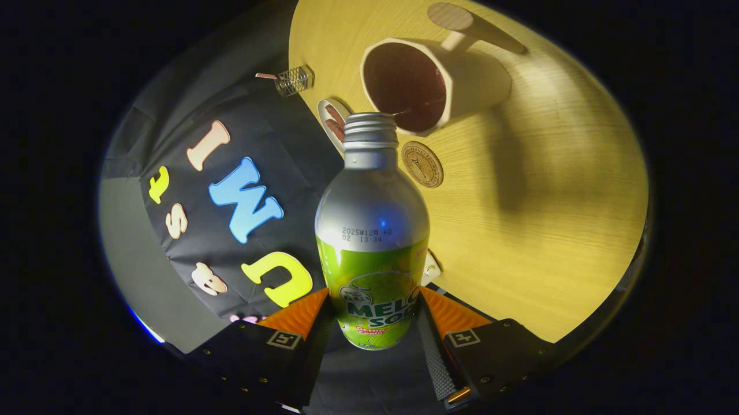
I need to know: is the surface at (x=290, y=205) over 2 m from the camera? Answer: Nope.
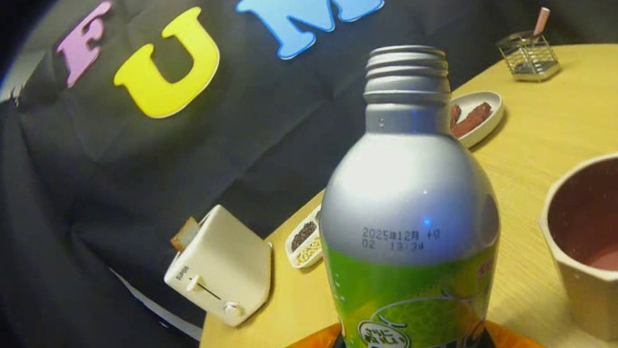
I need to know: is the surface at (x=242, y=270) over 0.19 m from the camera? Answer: Yep.
